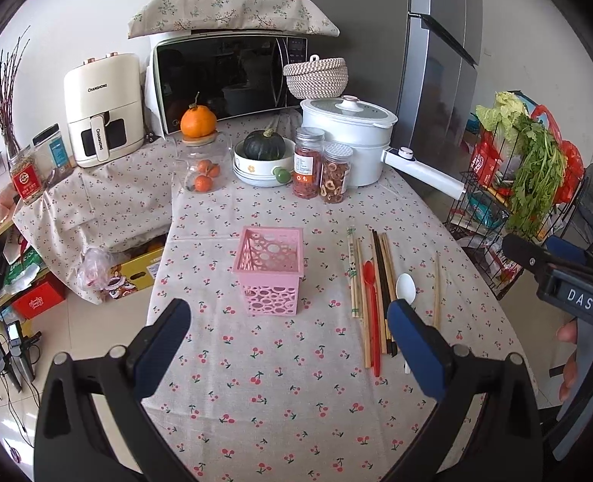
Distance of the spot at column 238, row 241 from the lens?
40.6 centimeters
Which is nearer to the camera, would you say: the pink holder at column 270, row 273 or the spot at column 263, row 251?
The pink holder at column 270, row 273
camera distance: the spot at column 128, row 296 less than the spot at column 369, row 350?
Nope
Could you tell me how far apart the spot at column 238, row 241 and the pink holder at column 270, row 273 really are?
18.5 centimeters
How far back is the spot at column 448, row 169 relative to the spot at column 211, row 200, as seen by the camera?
65.0 centimeters
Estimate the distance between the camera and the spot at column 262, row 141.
48.4 centimeters
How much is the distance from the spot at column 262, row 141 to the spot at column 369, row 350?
45.3 centimeters
